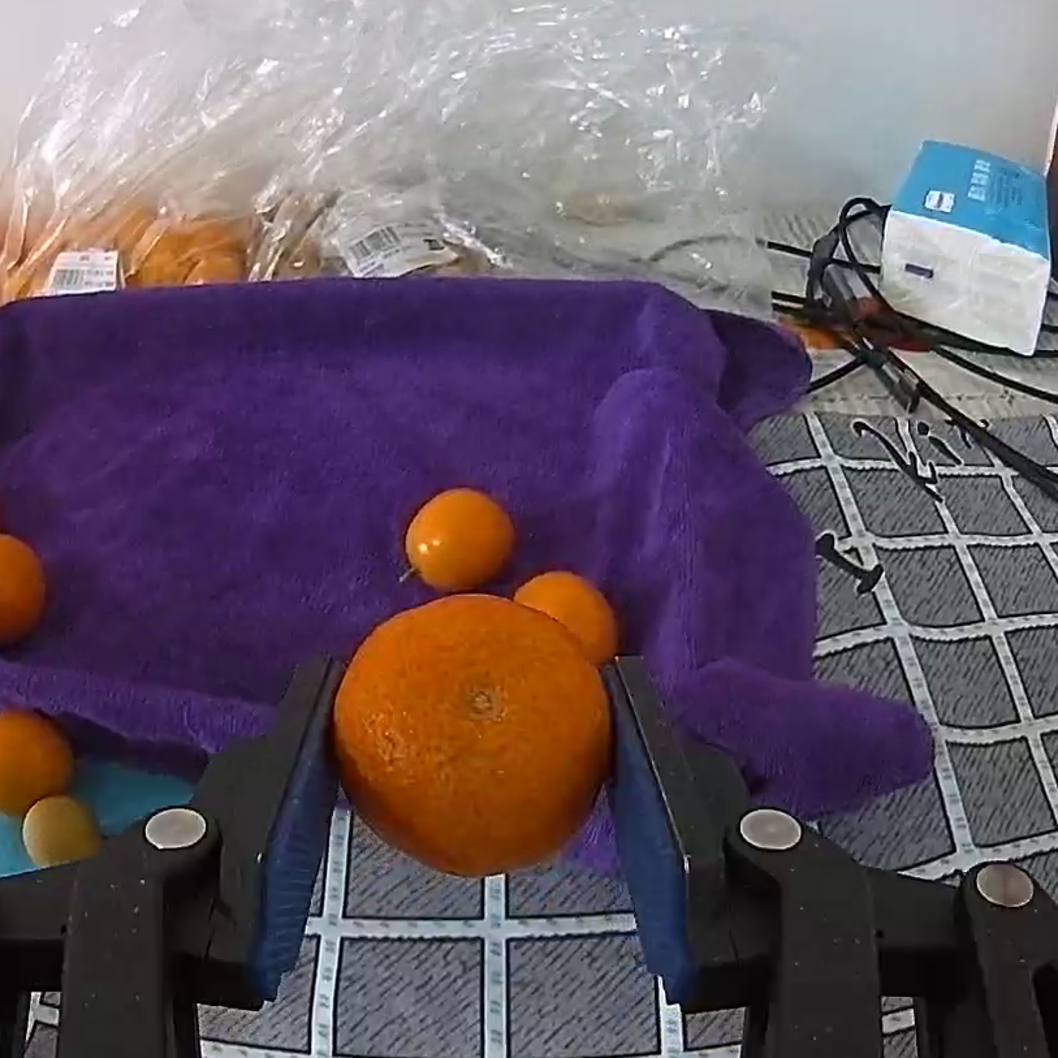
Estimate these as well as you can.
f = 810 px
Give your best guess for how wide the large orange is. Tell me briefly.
3.7 cm
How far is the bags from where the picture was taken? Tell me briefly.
38.3 cm, roughly.
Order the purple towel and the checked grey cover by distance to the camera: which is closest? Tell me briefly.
Looks like the checked grey cover.
